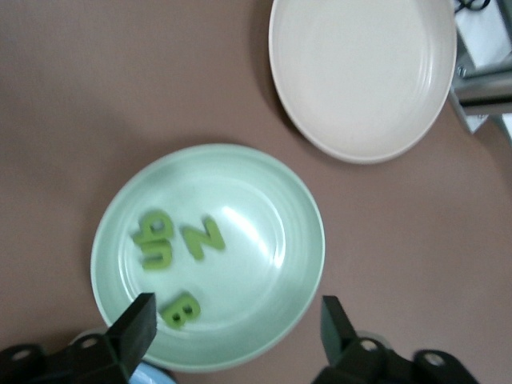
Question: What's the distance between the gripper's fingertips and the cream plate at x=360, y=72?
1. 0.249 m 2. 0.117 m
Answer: 1. 0.249 m

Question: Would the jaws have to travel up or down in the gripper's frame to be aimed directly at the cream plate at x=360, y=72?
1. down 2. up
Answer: 2. up

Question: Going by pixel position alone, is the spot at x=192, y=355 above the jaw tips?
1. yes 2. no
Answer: 2. no

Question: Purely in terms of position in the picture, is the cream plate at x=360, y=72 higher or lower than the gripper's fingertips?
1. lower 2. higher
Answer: 2. higher

